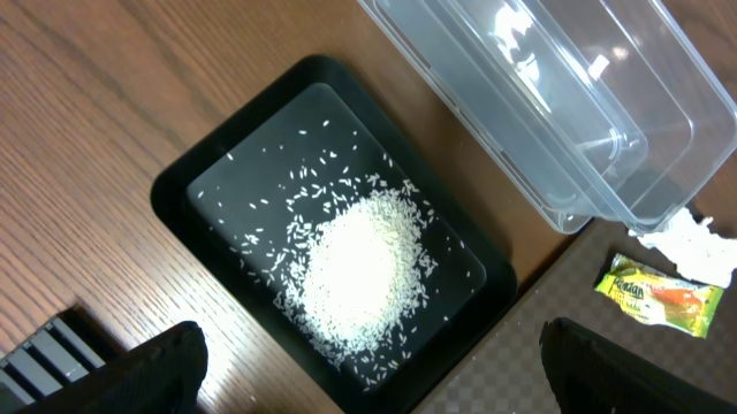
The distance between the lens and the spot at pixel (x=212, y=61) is 0.327m.
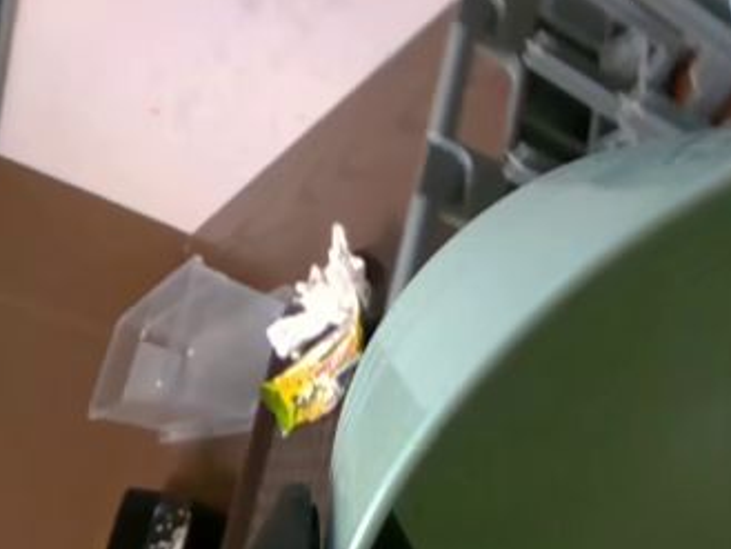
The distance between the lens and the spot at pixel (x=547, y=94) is 0.367m.
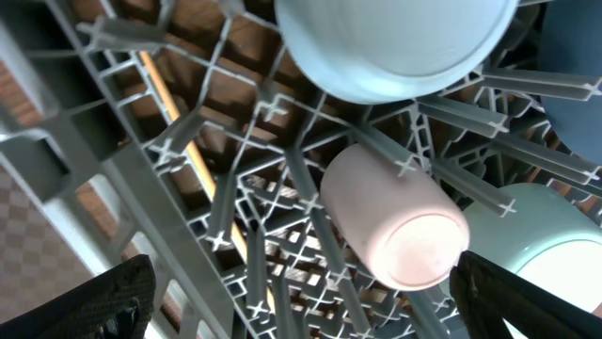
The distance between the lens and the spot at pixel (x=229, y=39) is 0.210m.
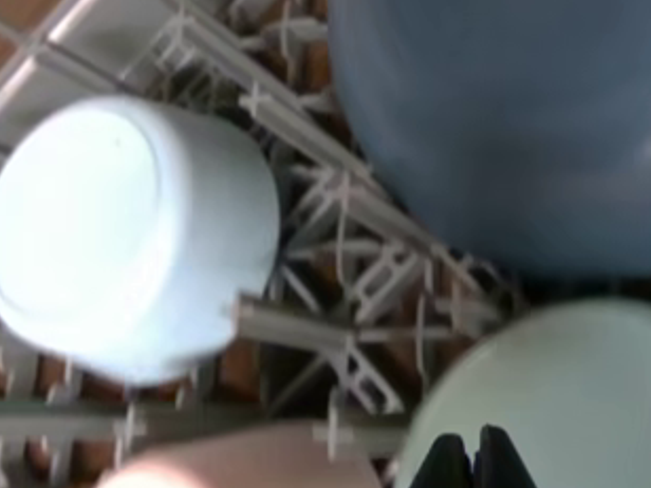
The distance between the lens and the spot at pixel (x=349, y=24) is 0.233m.
